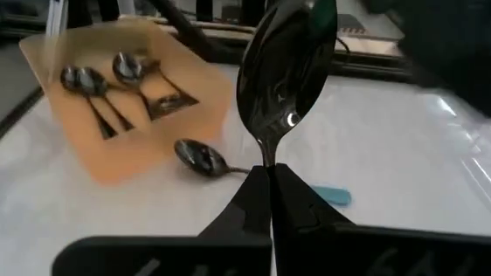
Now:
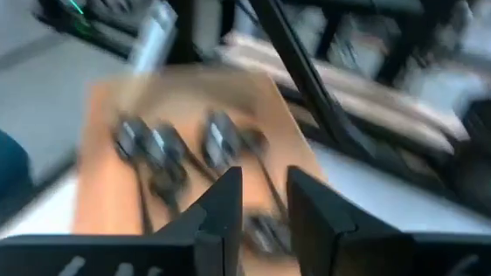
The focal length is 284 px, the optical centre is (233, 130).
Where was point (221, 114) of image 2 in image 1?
[125, 55]
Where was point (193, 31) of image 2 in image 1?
[86, 6]
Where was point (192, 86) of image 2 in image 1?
[98, 41]
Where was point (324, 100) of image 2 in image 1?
[189, 28]
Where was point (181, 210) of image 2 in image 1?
[117, 107]
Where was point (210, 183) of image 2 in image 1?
[131, 93]
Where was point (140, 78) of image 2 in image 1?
[58, 40]
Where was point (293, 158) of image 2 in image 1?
[179, 62]
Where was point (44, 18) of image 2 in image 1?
out of view
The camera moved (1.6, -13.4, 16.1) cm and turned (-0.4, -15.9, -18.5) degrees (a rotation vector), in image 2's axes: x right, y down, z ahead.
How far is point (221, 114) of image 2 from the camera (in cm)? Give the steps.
Match in image 1: (125, 55)
Lens distortion: small
With the camera's turn undone = (125, 55) rotated by (0.4, 15.9, 18.5) degrees = (235, 40)
Disparity in y = 40 - 114 = -74 px
Pixels from centre = 40 - 130 = -90 px
Depth = (focal length · move down - pixels from centre · move ahead) / disparity = (284 · (-13.4) - (-90) · 16.1) / (-74) = (-3805.6 - (-1449)) / (-74) = -2356.6 / (-74) = 31.8 cm
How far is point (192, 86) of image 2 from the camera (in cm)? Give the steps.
Match in image 1: (98, 41)
Lens distortion: small
With the camera's turn undone = (98, 41) rotated by (0.4, 15.9, 18.5) degrees = (216, 22)
Disparity in y = 22 - 86 = -64 px
Pixels from centre = 22 - 130 = -108 px
Depth = (focal length · move down - pixels from centre · move ahead) / disparity = (284 · (-13.4) - (-108) · 16.1) / (-64) = (-3805.6 - (-1738.8)) / (-64) = -2066.8 / (-64) = 32.3 cm
